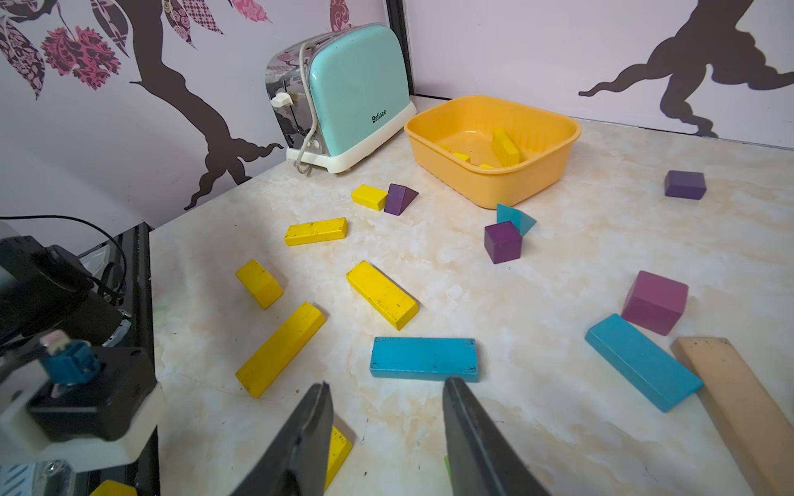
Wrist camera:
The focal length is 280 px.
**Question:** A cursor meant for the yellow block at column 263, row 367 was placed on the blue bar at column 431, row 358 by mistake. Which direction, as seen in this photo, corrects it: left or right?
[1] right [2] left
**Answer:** [2] left

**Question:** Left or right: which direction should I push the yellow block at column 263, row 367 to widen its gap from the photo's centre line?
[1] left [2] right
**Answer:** [1] left

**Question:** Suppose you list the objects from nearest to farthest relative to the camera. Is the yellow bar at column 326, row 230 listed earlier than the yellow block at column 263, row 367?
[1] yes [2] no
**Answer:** [2] no

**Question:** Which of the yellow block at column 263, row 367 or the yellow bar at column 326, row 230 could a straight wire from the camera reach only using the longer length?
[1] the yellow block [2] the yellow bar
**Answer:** [2] the yellow bar

